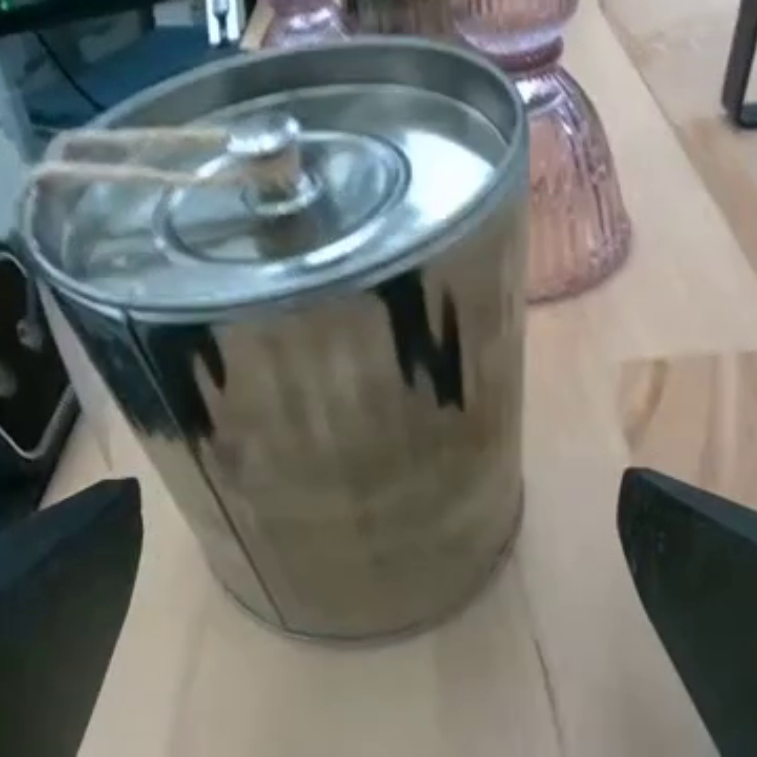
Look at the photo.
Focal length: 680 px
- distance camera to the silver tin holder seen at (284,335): 3 inches
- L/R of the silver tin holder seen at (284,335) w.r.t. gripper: left
